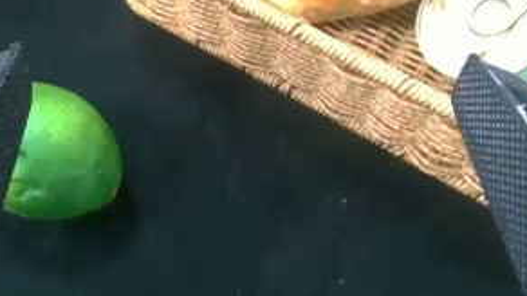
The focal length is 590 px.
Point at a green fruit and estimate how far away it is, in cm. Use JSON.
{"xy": [67, 168], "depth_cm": 26.8}
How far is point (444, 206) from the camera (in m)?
0.30
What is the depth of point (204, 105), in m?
0.33
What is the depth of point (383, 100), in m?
0.28
